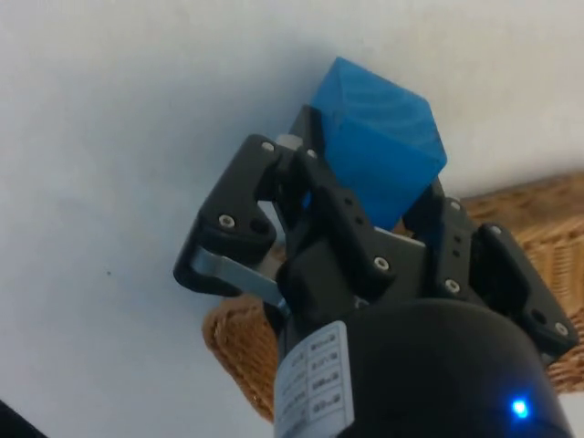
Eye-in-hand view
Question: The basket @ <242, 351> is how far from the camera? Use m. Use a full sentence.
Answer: The basket @ <242, 351> appears at a camera distance of 0.375 m.

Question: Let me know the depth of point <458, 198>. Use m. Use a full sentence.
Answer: From where the picture was taken, point <458, 198> is about 0.361 m away.

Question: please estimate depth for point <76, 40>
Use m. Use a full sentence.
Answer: Point <76, 40> is at a depth of 0.280 m.

